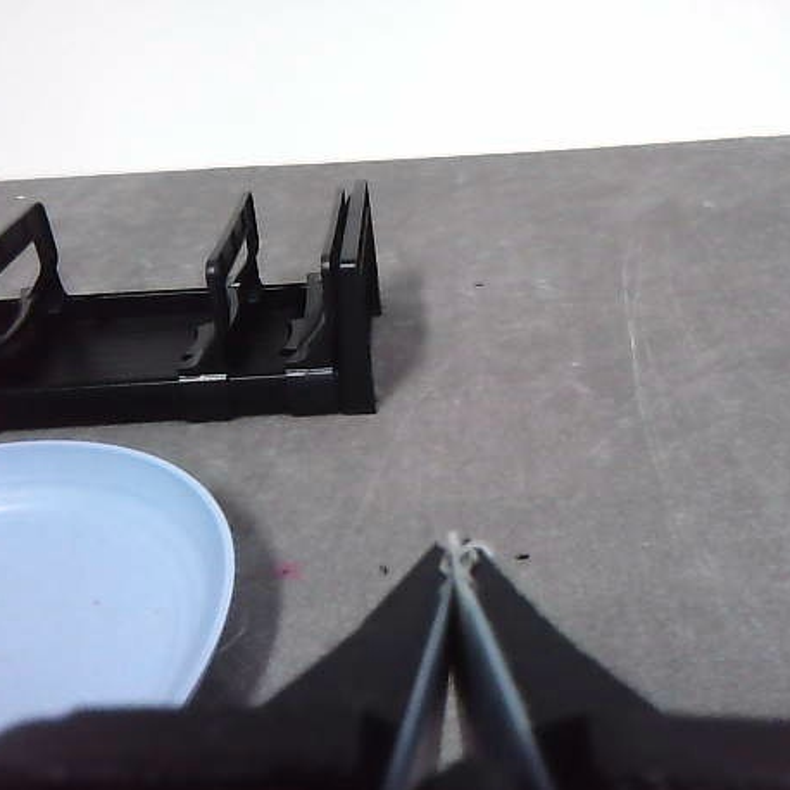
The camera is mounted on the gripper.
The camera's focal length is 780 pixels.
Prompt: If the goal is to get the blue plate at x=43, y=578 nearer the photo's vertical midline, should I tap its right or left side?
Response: left

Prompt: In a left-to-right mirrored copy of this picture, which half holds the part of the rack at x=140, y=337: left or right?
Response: right

